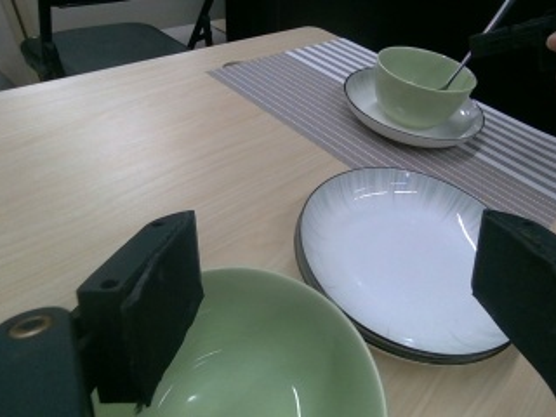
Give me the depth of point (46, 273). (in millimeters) 277
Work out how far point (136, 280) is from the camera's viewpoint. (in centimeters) 7.0
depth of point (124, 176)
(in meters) 0.359
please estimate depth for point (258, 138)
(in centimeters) 42.6
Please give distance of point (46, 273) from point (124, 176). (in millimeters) 114
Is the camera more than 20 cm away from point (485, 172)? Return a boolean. True
